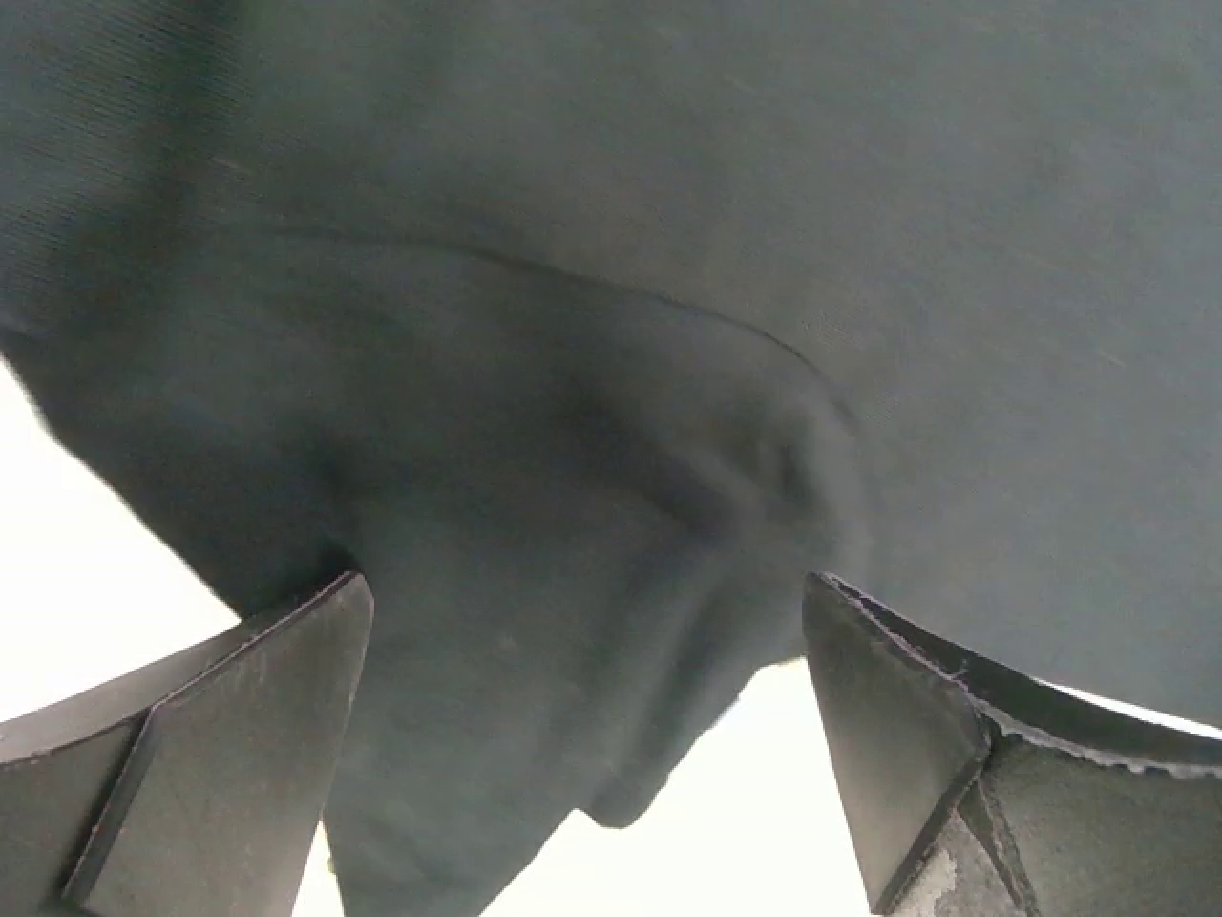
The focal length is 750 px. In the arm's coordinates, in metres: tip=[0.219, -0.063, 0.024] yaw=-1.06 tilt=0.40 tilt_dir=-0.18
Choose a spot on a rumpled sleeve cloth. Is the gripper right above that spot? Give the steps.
Rumpled sleeve cloth: at (573, 631)
Going straight down, the gripper lands at: (567, 545)
Offset right in the picture ≈ 0.001 m
Offset up in the picture ≈ -0.025 m
Picture right, in the arm's axes = (cos(yaw), sin(yaw)) = (cos(-1.06), sin(-1.06)) = (0.489, -0.872)
Picture up, in the arm's axes = (-sin(yaw), cos(yaw)) = (0.872, 0.489)
Move = offset right × picture right + offset up × picture up = 0.001 × (0.489, -0.872) + (-0.025) × (0.872, 0.489) = (-0.021, -0.013) m
New position = tip + move = (0.219, -0.063) + (-0.021, -0.013) = (0.198, -0.076) m
Length of the move = √((-0.021)² + (-0.013)²) = 0.025 m
Lined up (within 0.02 m)? 0.025 ≥ 0.02, so no
